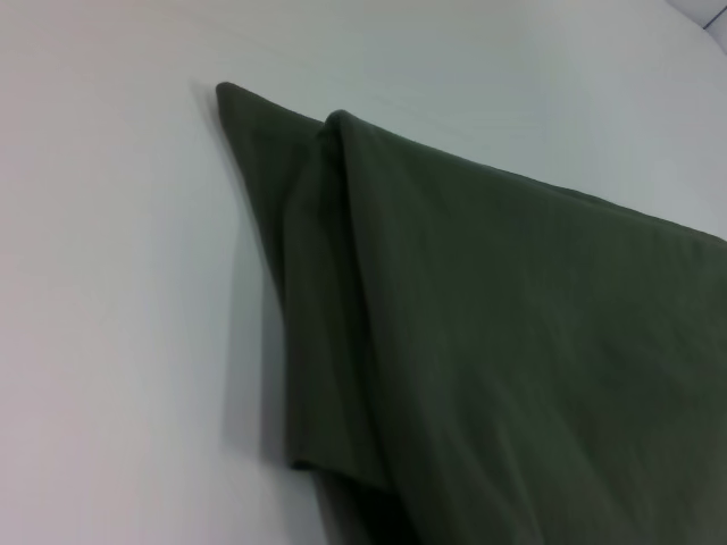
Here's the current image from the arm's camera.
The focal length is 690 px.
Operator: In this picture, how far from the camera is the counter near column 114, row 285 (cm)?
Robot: 21
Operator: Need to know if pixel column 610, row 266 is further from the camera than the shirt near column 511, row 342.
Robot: Yes
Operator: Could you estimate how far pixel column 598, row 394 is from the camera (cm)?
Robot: 31
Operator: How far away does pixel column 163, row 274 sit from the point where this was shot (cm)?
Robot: 22
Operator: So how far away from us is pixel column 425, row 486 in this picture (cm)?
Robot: 22
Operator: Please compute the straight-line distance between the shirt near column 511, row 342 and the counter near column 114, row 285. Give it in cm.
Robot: 17
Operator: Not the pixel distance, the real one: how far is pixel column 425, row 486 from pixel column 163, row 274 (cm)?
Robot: 11
